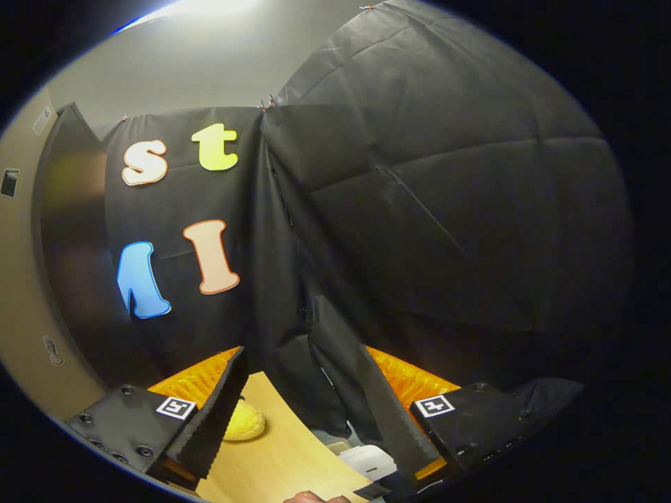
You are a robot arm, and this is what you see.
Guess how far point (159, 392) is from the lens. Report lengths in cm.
5.9 cm

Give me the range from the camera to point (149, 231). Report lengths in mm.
550 mm

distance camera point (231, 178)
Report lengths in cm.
77.3 cm

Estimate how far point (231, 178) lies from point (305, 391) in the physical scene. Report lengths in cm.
110.6 cm

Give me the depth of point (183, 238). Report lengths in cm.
64.3 cm

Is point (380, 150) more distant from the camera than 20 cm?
Yes

